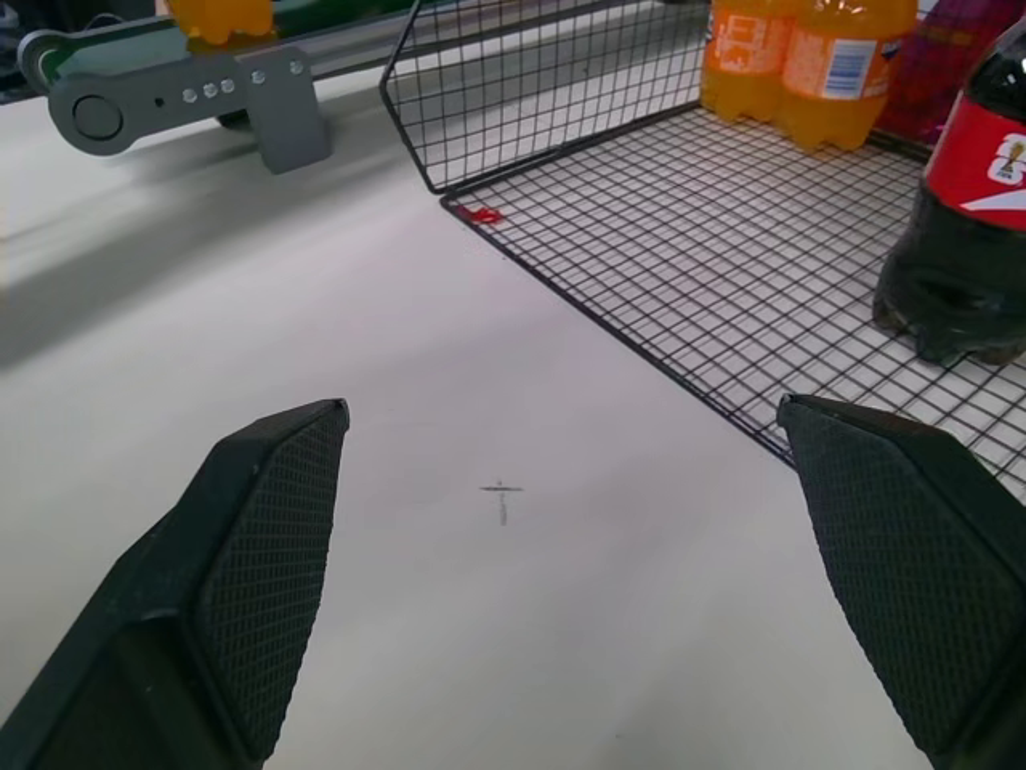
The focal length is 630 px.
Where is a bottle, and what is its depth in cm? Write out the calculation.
Pixel: (845, 40)
Opposite edges: (790, 53), (889, 84)
Size in the image = sqrt((889 - 790)**2 + (84 - 53)**2) = 104 px
Actual size ~ 5.9 cm
Depth = focal length * actual size / size in the image = 630 * 5.9 / 104 = 35.7 cm
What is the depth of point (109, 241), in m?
0.348
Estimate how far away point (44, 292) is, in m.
0.315
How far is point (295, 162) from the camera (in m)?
0.401
